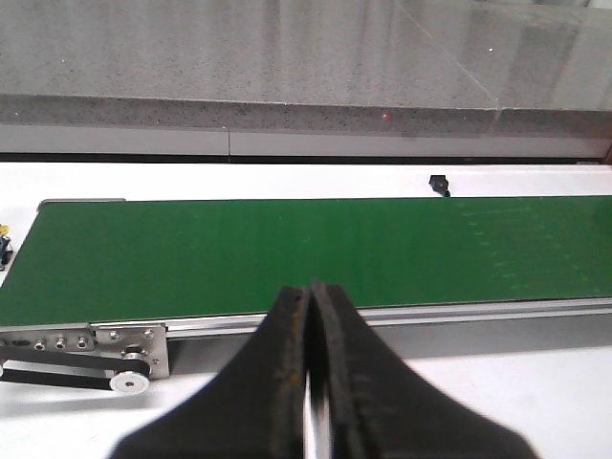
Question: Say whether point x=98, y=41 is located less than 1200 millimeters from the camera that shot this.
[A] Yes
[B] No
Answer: [A]

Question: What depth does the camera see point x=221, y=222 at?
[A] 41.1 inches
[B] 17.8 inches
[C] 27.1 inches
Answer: [B]

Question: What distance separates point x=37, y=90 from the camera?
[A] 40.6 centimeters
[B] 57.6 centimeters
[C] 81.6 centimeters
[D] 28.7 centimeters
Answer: [B]

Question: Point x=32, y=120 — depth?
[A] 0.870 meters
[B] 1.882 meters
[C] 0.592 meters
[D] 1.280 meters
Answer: [C]

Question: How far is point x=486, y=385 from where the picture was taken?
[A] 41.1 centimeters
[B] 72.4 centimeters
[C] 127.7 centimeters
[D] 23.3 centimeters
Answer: [A]

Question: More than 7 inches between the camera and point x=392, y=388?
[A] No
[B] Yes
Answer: [A]

